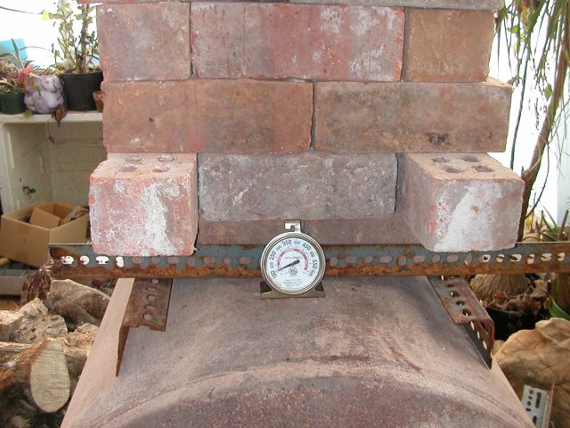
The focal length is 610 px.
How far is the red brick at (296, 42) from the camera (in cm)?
64.2
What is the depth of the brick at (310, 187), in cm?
67.0
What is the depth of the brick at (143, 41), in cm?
68.0
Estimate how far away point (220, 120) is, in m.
0.607
